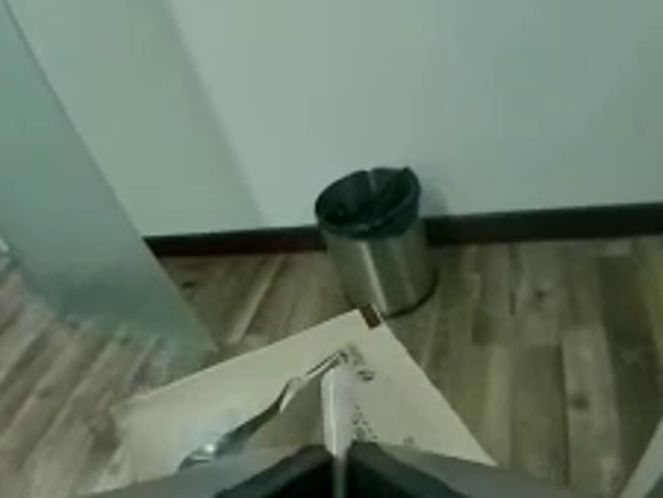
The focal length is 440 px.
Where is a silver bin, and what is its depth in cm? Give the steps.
Location: (375, 237)
Endpoints: (329, 252), (425, 237)
Size in the image = sqrt((425 - 329)**2 + (252 - 237)**2) = 97 px
True size ~ 22.0 cm
Depth = focal length * true size / size in the image = 440 * 22.0 / 97 = 99.8 cm
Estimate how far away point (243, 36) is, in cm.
100.4
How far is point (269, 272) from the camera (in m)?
1.35
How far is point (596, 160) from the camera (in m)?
0.96
